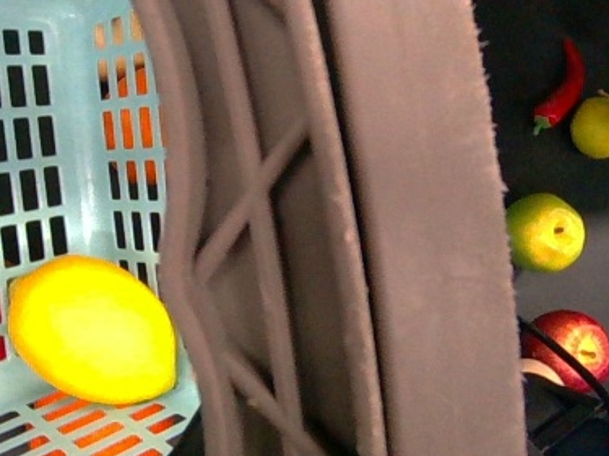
In terms of distance from the camera, by what margin does the point at (x=556, y=86) exceed the point at (x=400, y=288)?
Answer: Roughly 723 mm farther from the camera.
How far are the point at (x=406, y=106) and the point at (x=432, y=174) from each other?
Answer: Somewhere around 8 mm.
What depth would a depth sensor at the camera report for the point at (x=36, y=43)?
Answer: 339 mm from the camera.
Is the point at (x=114, y=372) more than 500 mm from where the picture was taken? Write 1 for yes and 0 for no.
Answer: 0
